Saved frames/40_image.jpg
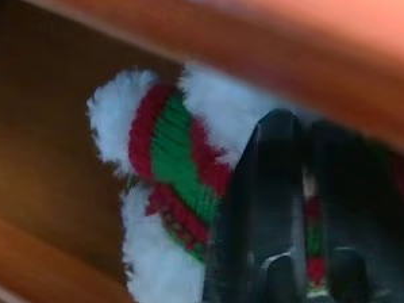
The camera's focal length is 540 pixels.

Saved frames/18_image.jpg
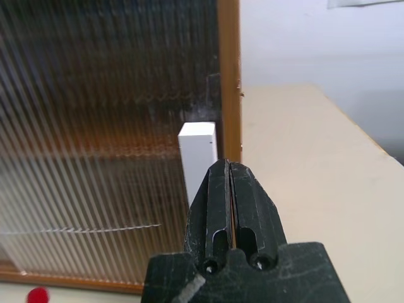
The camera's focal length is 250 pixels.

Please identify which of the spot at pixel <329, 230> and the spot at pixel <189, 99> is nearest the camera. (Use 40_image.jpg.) the spot at pixel <329, 230>
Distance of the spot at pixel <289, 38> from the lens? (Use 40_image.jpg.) 59 mm
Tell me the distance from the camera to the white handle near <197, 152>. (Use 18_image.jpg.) 125 mm
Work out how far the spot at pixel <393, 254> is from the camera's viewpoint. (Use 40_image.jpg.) 69 mm
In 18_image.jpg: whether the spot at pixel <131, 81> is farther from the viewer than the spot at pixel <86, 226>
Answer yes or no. no
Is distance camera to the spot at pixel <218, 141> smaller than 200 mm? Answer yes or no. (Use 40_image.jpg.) yes
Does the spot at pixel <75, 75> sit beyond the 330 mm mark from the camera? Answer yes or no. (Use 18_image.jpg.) no
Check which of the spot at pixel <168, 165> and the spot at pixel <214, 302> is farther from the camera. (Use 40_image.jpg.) the spot at pixel <168, 165>
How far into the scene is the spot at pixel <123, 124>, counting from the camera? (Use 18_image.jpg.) 158 mm
